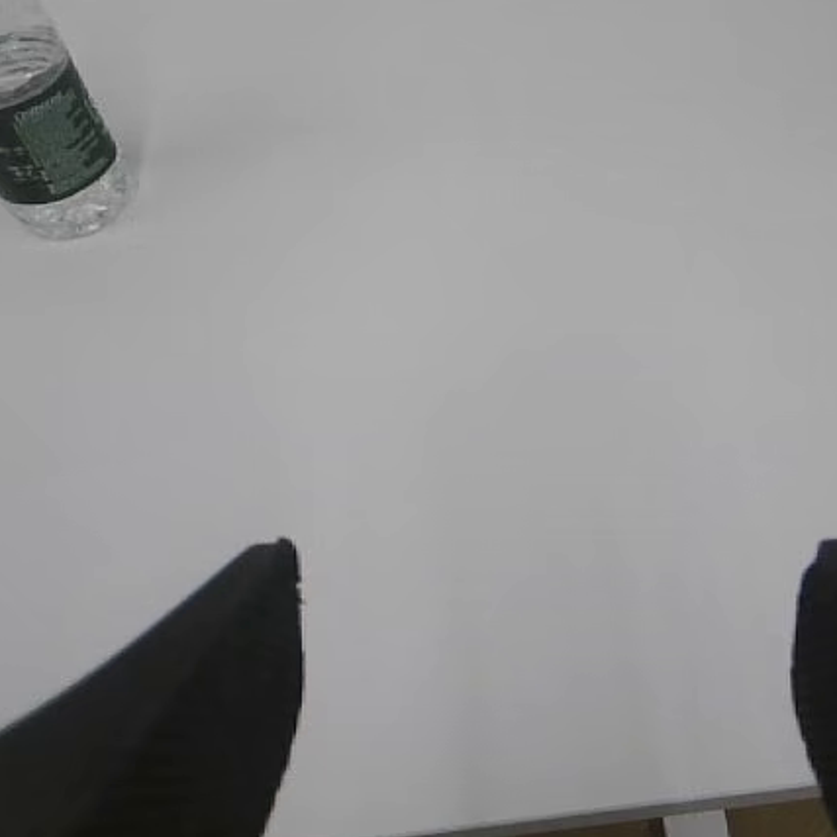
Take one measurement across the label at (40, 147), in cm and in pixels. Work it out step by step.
Physical size ≈ 4.7 cm
Edges: (18, 103), (65, 196)
Size in pixels = √((65 - 18)² + (196 - 103)²) = 104 px
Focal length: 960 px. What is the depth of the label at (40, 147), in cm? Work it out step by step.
Distance = focal length · physical size / size in pixels = 960 · 4.7 / 104 = 43.4 cm
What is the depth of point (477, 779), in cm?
32.2
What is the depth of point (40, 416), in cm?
41.3
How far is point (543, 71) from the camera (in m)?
0.55
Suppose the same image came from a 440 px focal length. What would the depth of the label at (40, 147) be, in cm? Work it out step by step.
Distance = focal length · physical size / size in pixels = 440 · 4.7 / 104 = 19.9 cm
